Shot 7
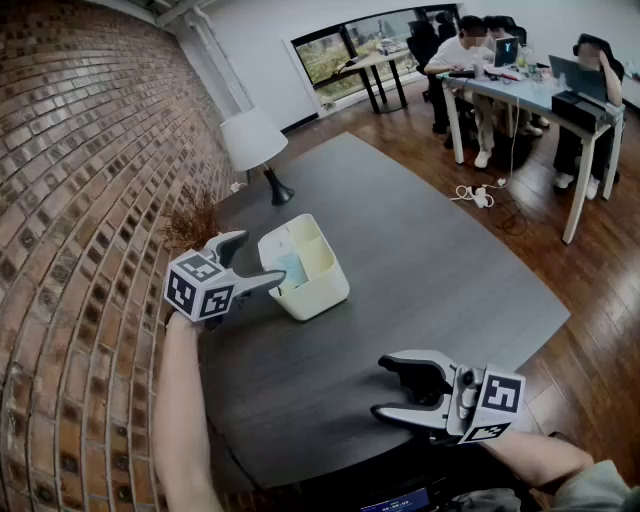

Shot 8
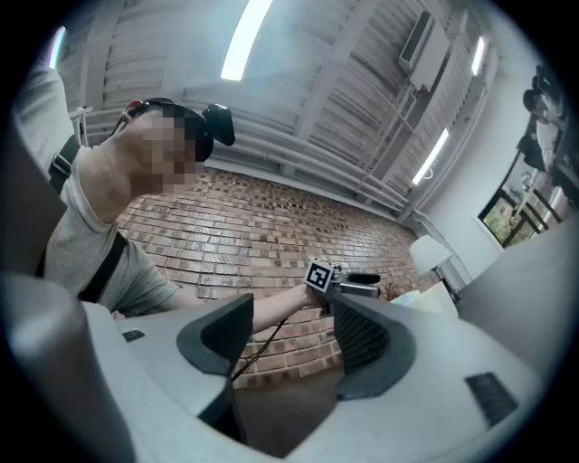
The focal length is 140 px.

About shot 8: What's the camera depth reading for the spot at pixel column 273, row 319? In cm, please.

29 cm

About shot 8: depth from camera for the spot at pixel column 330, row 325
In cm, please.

65 cm

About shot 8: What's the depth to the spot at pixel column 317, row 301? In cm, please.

29 cm

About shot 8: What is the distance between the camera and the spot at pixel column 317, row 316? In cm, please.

66 cm

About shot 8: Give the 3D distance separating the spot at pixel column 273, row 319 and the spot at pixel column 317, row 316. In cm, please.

49 cm

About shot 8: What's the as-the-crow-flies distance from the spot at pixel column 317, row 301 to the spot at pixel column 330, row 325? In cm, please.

54 cm

